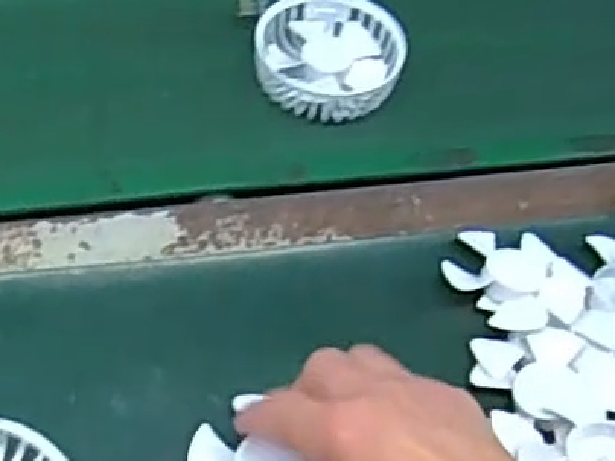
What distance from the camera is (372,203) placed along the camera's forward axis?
0.542m

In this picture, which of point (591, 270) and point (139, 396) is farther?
point (591, 270)

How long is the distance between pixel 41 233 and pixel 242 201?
11.2 cm

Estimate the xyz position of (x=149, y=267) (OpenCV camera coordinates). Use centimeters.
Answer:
(-8.3, 1.9, 49.5)

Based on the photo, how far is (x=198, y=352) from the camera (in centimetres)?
46.8

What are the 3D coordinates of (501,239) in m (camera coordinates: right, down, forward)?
(0.106, 0.005, 0.529)

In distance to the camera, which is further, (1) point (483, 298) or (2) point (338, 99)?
(2) point (338, 99)

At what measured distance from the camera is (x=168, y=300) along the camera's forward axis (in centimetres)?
48.1

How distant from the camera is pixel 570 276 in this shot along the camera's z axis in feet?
1.679

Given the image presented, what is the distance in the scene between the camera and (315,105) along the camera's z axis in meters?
0.572

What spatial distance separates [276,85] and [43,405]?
0.238m

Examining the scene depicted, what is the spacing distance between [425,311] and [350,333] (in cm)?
4.2

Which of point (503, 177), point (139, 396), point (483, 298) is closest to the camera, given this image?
point (139, 396)

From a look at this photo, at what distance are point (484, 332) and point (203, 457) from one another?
159 millimetres

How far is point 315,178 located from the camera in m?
0.550

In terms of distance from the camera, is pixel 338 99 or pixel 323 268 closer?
pixel 323 268

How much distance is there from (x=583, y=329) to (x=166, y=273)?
21.7 cm

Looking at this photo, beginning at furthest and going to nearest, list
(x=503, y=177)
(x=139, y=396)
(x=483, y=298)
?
(x=503, y=177) → (x=483, y=298) → (x=139, y=396)

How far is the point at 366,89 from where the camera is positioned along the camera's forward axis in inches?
22.57

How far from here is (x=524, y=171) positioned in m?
0.575

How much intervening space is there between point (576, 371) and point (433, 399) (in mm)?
134

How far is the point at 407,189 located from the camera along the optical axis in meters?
0.551

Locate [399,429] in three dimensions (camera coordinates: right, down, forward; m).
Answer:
(0.034, 0.074, 0.354)
